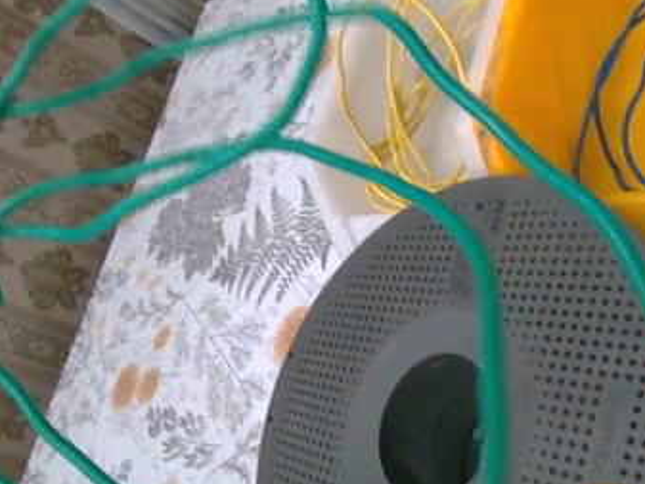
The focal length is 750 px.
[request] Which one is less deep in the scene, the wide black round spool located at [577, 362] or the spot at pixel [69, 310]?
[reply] the wide black round spool located at [577, 362]
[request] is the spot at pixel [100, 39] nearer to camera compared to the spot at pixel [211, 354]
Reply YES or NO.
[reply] NO
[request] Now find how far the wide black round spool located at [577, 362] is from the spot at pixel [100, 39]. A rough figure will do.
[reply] approximately 75 cm
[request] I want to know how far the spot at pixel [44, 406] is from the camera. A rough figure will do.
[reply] approximately 79 cm
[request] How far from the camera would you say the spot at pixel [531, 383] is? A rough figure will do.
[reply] approximately 24 cm
